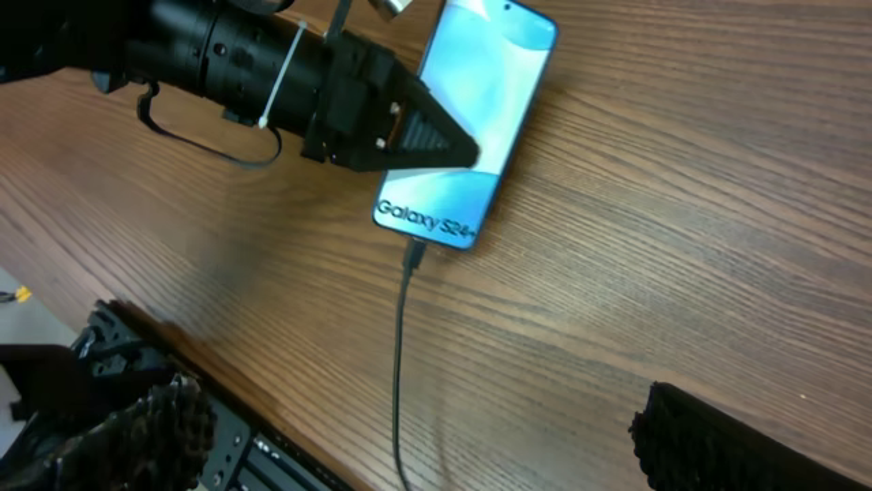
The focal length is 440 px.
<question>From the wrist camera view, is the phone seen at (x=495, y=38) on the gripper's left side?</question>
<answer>Nope.</answer>
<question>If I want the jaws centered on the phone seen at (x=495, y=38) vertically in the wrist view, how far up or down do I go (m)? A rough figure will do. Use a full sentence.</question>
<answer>In the tool frame, the phone seen at (x=495, y=38)'s up/down displacement from the approach line is 0.07 m up.</answer>
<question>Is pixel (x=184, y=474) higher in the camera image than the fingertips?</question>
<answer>Nope.</answer>
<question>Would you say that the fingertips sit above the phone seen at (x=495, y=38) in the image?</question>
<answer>Nope.</answer>
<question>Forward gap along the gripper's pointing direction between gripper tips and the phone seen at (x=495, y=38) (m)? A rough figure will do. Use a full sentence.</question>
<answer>Along where the gripper points, the separation between its tips and the phone seen at (x=495, y=38) is 0.23 m.</answer>
